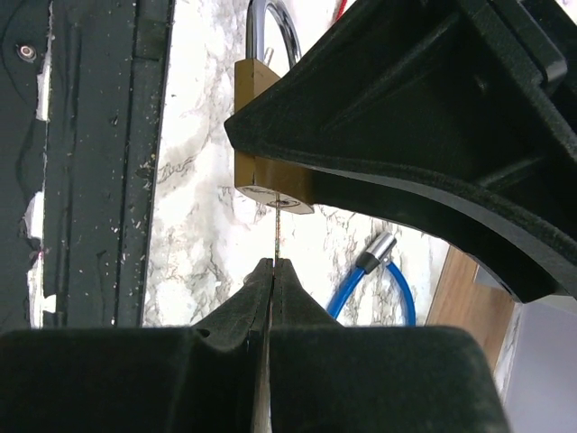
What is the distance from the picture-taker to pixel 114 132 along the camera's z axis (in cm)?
31.2

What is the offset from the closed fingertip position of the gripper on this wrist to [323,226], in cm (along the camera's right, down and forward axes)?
(4.6, -0.9, 28.5)

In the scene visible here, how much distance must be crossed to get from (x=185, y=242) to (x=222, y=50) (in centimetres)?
19.3

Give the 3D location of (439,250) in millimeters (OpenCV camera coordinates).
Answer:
(231, 49, 547)

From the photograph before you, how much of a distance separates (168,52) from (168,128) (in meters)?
0.07

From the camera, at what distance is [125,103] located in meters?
0.31

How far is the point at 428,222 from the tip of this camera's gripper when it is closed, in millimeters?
73

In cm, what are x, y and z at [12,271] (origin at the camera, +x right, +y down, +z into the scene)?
(-23.0, 4.3, 28.9)

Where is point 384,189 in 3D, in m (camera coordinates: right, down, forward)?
(0.045, -0.014, 0.170)

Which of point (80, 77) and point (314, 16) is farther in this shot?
point (314, 16)

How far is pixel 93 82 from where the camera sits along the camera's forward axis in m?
0.30

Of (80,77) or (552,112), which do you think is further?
(80,77)

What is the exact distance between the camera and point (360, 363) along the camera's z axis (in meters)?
0.03

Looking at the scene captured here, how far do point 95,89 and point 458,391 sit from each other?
0.35m

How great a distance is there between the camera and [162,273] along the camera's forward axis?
0.35m

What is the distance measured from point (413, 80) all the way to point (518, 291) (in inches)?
4.04

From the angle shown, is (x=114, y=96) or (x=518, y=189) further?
(x=114, y=96)

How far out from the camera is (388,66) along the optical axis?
0.336ft

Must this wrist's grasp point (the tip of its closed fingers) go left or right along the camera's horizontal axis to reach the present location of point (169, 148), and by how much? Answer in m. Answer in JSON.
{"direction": "left", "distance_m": 0.109}

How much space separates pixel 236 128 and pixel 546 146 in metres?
0.09

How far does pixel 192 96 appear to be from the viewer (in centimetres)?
33.7

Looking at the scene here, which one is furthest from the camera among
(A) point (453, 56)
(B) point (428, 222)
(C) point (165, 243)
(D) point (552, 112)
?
(C) point (165, 243)

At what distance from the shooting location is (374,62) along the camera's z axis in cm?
10.4

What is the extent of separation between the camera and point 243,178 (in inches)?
4.99

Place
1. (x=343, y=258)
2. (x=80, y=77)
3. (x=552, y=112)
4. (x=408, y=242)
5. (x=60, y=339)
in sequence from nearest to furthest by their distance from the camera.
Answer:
1. (x=60, y=339)
2. (x=552, y=112)
3. (x=80, y=77)
4. (x=343, y=258)
5. (x=408, y=242)

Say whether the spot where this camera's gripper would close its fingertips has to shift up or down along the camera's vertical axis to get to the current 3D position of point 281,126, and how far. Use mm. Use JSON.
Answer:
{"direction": "up", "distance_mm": 50}

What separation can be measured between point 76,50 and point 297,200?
0.26 meters
